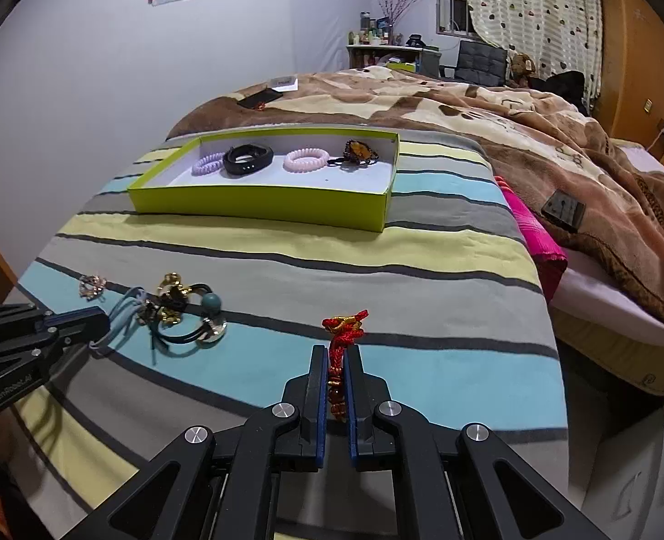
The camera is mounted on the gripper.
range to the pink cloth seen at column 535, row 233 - 0.322 m
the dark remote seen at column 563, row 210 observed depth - 0.370 m
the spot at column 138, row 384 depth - 0.125 m
